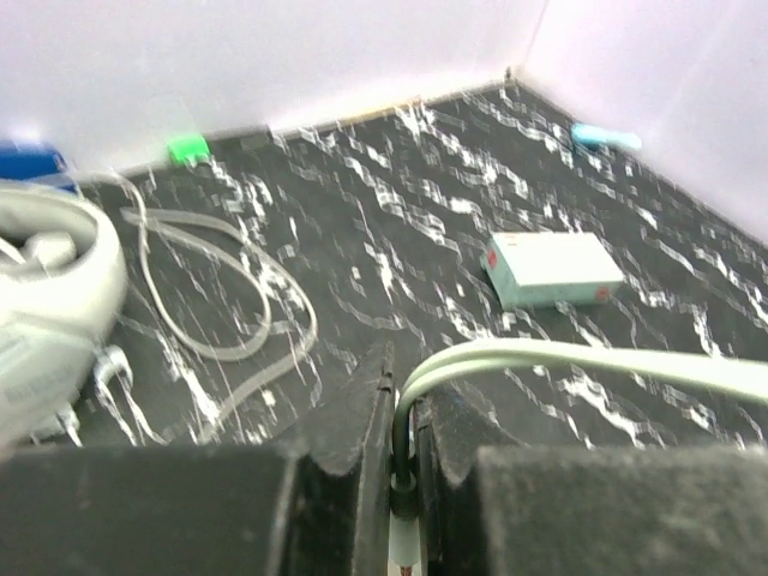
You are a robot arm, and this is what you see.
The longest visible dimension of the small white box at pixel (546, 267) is 12.2 centimeters.
